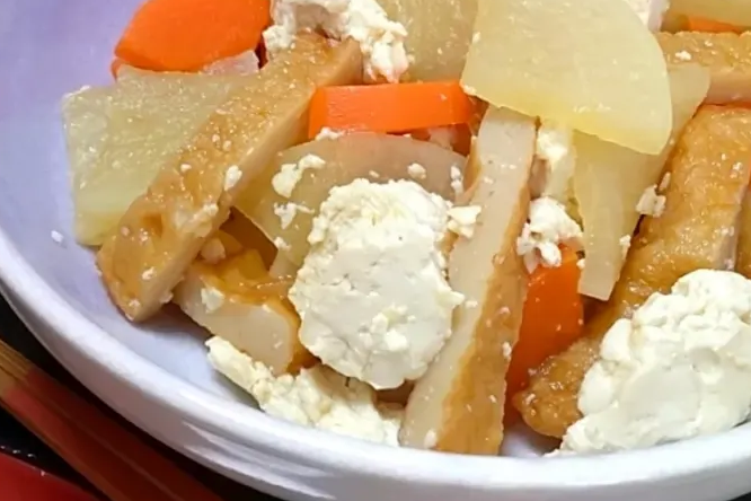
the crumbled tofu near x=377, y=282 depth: 0.33 meters
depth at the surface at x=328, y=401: 0.34 meters
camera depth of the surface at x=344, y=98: 0.36 meters
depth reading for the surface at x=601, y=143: 0.35 meters
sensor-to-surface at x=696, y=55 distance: 0.37 meters
